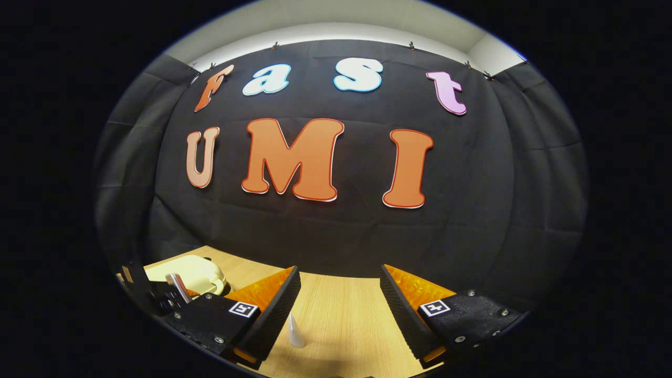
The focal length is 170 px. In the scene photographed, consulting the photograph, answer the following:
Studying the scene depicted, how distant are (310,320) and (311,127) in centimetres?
65.4

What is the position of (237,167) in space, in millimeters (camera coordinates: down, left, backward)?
(-157, 355, -549)

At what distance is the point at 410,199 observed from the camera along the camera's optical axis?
518 millimetres

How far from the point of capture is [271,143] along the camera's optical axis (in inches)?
20.12

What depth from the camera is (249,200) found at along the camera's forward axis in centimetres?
56.9

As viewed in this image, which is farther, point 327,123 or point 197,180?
point 197,180

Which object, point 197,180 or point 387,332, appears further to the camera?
point 197,180

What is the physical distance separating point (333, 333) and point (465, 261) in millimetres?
637

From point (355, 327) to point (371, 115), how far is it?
2.343ft

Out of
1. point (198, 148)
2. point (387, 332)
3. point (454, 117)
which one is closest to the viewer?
point (387, 332)

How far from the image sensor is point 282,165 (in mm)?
524

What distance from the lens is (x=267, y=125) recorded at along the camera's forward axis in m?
0.499

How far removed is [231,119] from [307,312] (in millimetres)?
823

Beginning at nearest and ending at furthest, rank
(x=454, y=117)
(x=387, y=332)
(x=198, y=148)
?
(x=387, y=332) < (x=454, y=117) < (x=198, y=148)

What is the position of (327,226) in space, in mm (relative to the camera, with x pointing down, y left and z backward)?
(77, 23, -563)

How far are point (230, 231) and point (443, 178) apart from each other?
2.757ft

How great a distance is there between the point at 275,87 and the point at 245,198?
1.608ft

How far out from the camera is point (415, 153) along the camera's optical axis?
0.483 meters

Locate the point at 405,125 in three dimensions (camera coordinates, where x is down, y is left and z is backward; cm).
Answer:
(-29.0, -22.7, -46.6)

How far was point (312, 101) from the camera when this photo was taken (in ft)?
1.567

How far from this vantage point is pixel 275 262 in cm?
63.4

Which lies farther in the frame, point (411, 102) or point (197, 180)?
point (197, 180)

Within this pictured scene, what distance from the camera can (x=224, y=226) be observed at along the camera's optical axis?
0.620 m
